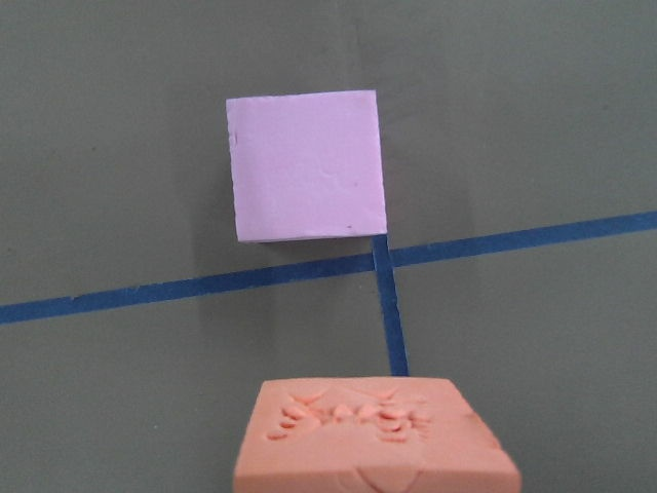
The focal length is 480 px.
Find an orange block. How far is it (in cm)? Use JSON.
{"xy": [377, 433], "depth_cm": 11.6}
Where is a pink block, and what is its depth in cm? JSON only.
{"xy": [304, 149], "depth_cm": 19.9}
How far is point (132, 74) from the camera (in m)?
0.256
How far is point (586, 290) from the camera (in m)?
0.262
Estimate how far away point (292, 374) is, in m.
0.258
